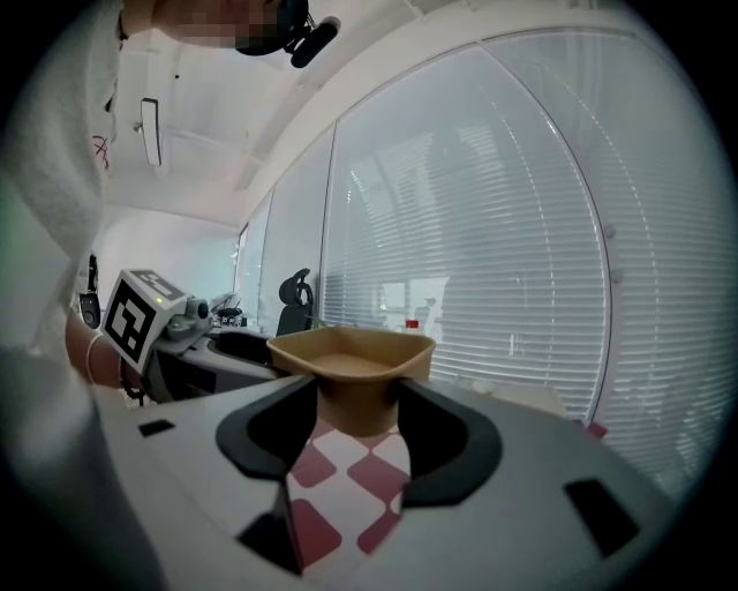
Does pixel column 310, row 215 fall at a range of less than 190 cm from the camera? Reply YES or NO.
YES
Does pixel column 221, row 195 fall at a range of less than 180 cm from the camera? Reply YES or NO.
NO
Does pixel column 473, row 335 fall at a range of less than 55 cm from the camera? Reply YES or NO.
YES
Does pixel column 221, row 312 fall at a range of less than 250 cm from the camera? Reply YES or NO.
YES
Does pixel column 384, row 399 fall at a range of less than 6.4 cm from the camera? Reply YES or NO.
NO
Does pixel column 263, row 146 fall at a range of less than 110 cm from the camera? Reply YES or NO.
NO
